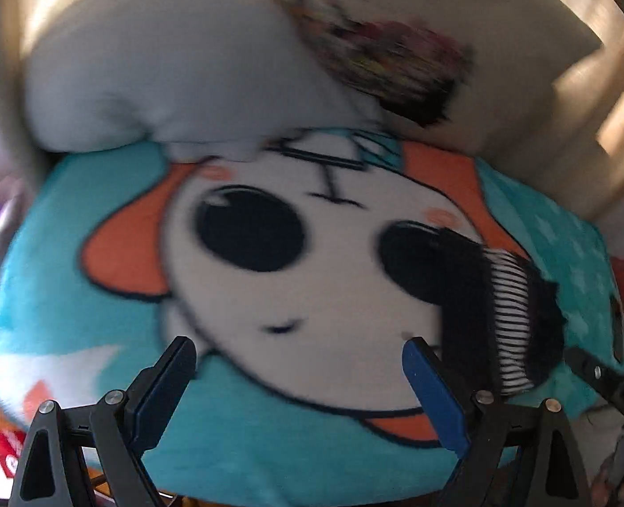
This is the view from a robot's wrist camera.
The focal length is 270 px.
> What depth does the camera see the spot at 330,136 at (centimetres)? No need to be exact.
around 30 centimetres
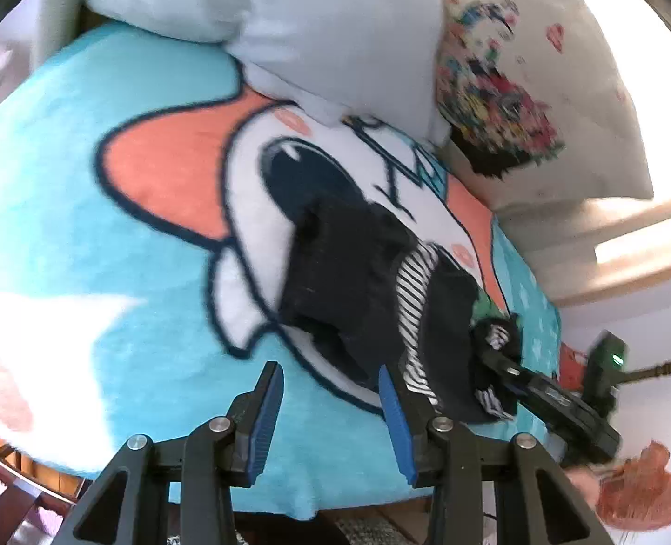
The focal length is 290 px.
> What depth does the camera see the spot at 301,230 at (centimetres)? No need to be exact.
around 18 centimetres
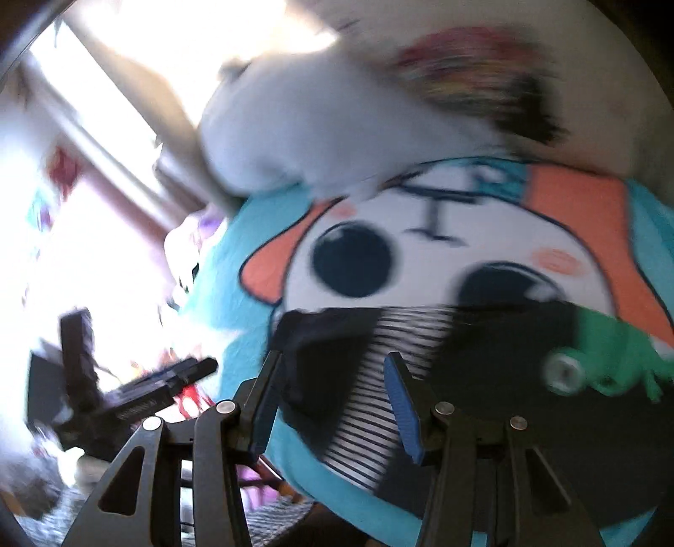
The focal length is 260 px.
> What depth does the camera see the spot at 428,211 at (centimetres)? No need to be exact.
around 25 centimetres
